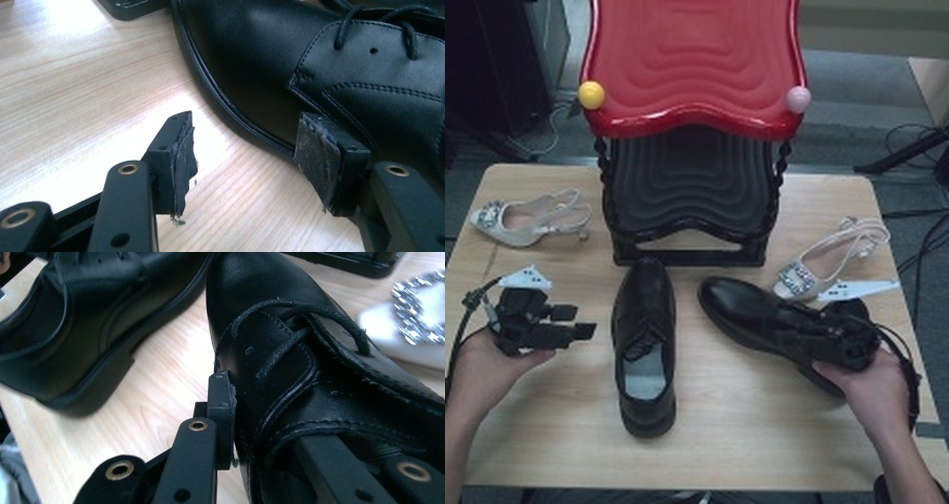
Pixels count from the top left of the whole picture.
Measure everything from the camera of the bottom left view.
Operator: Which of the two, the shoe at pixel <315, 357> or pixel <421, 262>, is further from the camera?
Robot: pixel <421, 262>
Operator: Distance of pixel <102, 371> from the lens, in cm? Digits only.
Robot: 22.1
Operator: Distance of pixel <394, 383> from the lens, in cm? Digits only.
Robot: 7.1
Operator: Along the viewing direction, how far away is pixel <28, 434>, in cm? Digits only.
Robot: 25.8
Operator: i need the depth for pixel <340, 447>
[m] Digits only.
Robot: 0.062
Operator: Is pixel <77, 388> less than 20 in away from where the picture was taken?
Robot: yes
